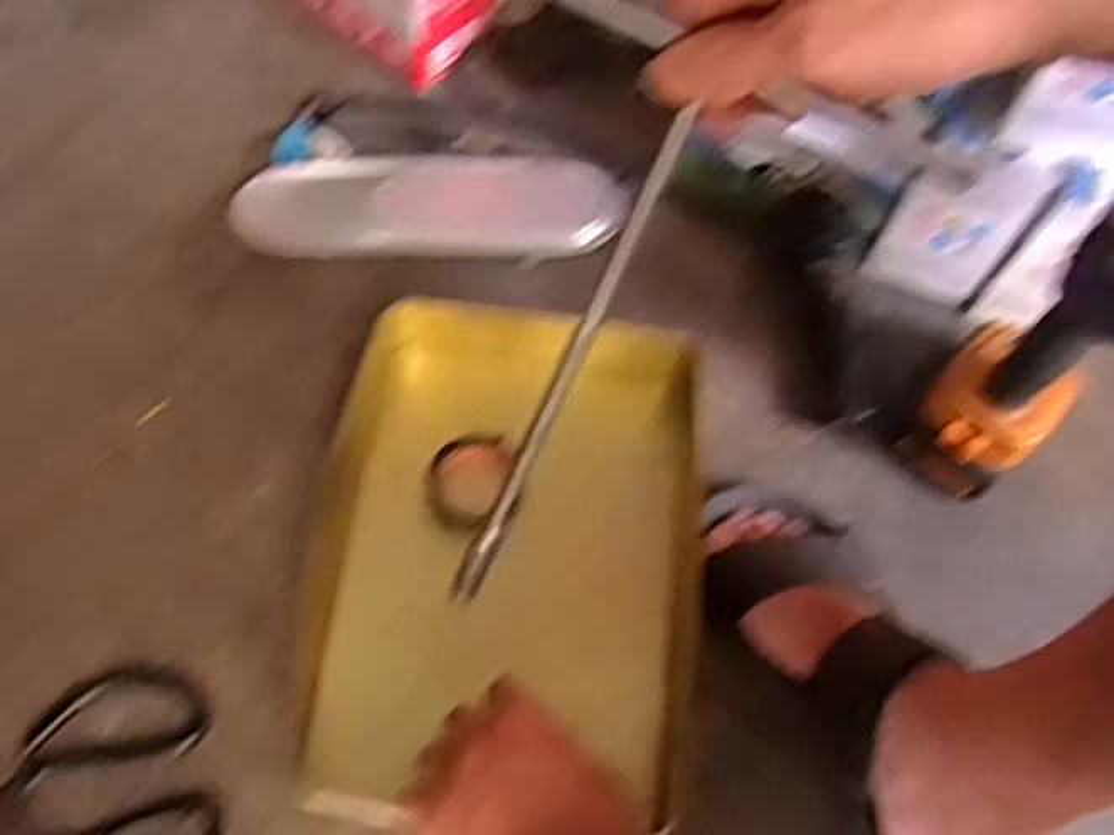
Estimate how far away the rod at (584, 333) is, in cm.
45.6
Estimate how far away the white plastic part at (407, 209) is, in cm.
74.7
